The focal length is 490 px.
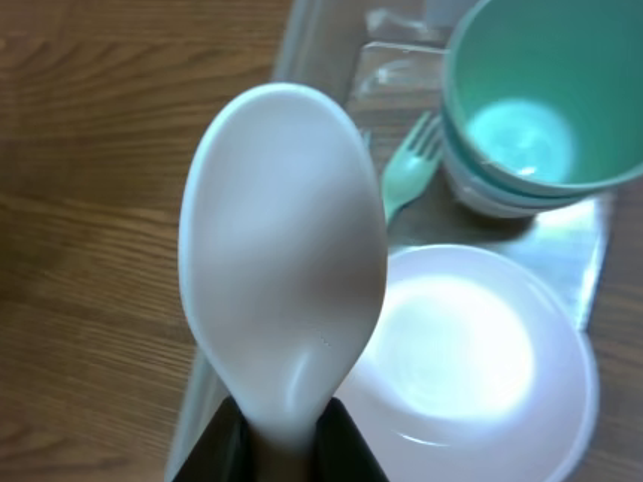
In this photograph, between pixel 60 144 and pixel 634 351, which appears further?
pixel 60 144

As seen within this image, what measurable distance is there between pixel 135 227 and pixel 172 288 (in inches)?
2.04

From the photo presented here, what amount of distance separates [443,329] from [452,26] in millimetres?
186

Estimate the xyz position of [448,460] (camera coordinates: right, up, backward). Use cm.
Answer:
(6.1, -10.7, -24.0)

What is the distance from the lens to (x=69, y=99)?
347 mm

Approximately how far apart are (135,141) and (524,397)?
0.288m

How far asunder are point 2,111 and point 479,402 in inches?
15.38

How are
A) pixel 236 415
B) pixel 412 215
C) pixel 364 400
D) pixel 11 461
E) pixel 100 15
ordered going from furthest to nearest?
pixel 100 15 > pixel 11 461 > pixel 412 215 > pixel 364 400 > pixel 236 415

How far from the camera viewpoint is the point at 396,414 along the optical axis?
25.5 cm

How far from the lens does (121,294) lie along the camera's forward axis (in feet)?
1.055

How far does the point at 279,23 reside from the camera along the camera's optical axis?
0.325 metres

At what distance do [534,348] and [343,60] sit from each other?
0.668 feet

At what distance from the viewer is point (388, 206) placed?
0.297 m

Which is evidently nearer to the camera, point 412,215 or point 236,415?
point 236,415

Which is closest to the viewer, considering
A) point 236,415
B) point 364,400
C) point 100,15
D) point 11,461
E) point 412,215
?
point 236,415

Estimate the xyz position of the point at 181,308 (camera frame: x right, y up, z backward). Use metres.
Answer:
(-0.093, -0.044, -0.313)

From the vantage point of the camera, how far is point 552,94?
0.227m

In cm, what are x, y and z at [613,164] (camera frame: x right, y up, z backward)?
(11.7, 3.1, -20.5)

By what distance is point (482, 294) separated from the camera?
0.246m

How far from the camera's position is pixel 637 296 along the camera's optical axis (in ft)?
0.892

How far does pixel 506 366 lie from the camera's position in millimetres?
245

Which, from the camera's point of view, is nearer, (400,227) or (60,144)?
(400,227)

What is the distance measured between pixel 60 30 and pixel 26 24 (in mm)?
34
